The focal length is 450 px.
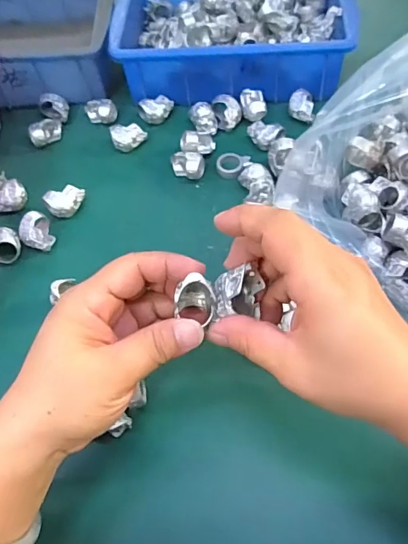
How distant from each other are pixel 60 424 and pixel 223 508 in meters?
0.15

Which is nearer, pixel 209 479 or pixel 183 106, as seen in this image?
pixel 209 479

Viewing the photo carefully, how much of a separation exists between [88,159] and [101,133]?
0.04 metres

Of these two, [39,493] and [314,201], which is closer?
[39,493]

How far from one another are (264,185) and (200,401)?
192 millimetres

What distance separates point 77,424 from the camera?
223mm

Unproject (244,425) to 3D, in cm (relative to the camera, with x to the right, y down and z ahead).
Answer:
(2.9, 10.9, 32.7)

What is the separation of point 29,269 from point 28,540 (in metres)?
0.23

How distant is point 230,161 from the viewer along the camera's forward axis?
1.440ft

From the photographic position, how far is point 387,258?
1.173ft

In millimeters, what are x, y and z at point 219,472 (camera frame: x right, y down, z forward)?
(11, 138, 317)

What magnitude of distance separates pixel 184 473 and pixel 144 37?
0.45 m

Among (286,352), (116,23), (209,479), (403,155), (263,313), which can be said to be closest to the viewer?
(286,352)

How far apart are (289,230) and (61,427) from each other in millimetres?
142

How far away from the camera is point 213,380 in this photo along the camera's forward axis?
0.34 meters

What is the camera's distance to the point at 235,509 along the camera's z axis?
30.5 centimetres

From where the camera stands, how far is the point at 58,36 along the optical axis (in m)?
0.60

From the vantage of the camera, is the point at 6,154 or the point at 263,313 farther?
the point at 6,154

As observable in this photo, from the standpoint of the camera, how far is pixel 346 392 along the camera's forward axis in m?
0.20

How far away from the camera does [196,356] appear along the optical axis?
13.59 inches

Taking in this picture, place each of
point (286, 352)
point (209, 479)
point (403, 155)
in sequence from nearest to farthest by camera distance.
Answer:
point (286, 352)
point (209, 479)
point (403, 155)

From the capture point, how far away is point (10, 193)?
0.43m

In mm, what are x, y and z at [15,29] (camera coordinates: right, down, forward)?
(-248, -319, 590)
